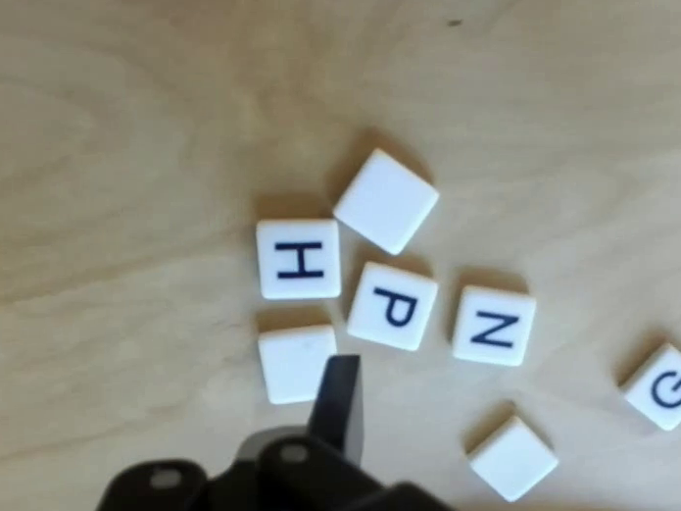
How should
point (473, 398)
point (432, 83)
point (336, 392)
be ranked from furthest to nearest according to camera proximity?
point (473, 398)
point (432, 83)
point (336, 392)

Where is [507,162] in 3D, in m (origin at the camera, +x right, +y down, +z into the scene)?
(0.040, -0.022, 0.169)

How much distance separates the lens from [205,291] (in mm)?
179

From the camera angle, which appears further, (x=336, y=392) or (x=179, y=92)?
(x=179, y=92)

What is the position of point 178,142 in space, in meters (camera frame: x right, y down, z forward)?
(-0.036, -0.025, 0.169)

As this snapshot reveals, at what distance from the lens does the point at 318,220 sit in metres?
0.171

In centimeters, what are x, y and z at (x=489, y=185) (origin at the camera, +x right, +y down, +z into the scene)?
(3.6, -1.7, 17.1)

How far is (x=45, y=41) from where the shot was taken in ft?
0.535

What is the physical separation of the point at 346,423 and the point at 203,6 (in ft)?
0.307

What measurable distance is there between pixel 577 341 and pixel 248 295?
8.5 centimetres

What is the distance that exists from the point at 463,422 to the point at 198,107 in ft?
0.339

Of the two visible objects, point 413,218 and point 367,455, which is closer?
point 413,218

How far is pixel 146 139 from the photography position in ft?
0.553

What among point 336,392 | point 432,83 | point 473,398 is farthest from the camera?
point 473,398

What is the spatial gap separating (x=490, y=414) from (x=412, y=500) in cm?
10.1

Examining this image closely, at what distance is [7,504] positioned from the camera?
0.196 meters

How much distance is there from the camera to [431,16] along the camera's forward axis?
16.0 centimetres

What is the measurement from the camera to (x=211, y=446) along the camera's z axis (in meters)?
0.191

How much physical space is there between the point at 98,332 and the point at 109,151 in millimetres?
44

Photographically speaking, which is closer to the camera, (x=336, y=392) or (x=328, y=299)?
(x=336, y=392)

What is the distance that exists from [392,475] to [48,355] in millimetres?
92

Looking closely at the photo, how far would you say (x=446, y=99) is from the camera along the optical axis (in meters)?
0.165

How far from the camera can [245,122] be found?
0.548 ft
